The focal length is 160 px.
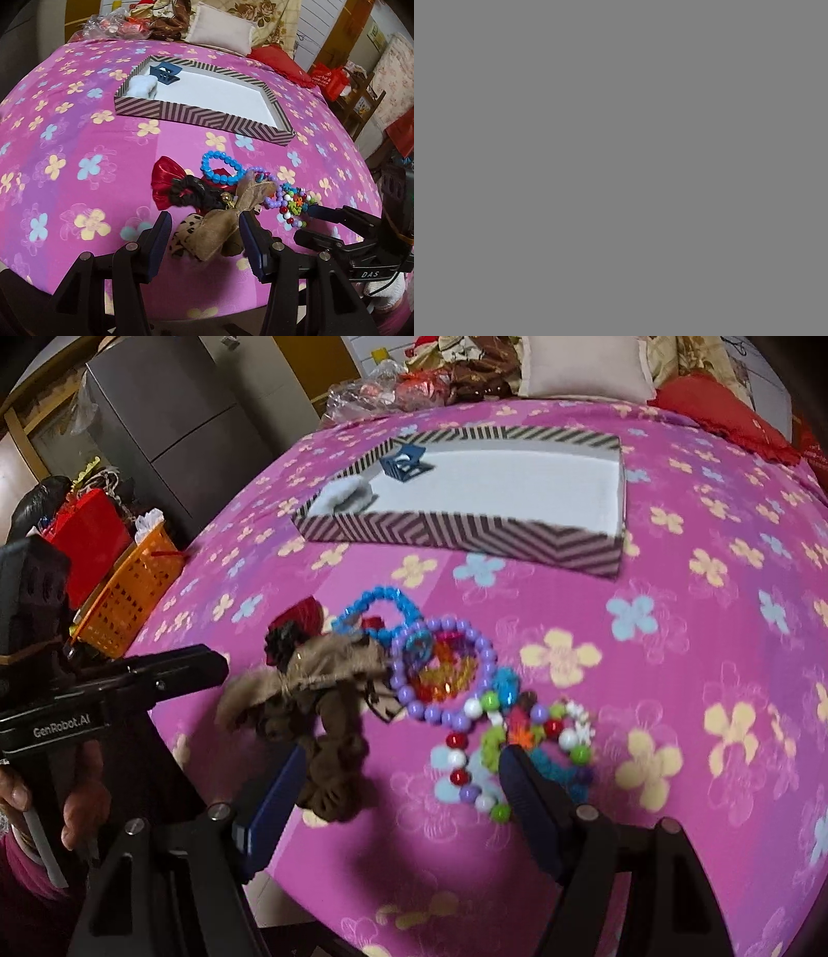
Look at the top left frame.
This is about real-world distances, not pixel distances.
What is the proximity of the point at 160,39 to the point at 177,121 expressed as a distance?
2.650ft

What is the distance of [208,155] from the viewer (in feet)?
0.759

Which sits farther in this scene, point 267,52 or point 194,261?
point 267,52

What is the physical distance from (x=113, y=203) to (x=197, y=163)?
123 mm

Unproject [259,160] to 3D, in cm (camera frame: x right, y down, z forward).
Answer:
(8.8, -1.3, 26.5)

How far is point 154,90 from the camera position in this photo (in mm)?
275

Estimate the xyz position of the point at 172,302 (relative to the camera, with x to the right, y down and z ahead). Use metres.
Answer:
(-0.034, 0.134, 0.120)

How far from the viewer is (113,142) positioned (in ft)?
0.682

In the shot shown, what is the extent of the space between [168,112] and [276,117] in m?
0.248

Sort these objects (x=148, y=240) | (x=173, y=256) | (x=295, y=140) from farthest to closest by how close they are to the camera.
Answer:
(x=295, y=140)
(x=173, y=256)
(x=148, y=240)

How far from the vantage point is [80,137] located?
0.641 feet

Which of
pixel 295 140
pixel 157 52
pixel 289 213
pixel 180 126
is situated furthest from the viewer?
pixel 157 52

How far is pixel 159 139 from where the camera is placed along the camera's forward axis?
0.762 ft

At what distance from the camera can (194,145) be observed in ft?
0.801

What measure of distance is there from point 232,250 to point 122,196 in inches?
5.32

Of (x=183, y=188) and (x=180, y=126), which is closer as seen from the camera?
(x=183, y=188)

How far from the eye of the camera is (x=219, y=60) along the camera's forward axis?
484 millimetres

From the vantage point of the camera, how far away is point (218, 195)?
0.560 ft

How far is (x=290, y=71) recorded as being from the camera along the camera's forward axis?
69.3cm

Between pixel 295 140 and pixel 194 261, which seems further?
pixel 295 140

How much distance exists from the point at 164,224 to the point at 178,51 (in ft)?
2.065

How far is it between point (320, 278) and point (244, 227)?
0.194ft

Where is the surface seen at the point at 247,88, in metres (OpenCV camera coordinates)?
(0.115, -0.226, 0.420)
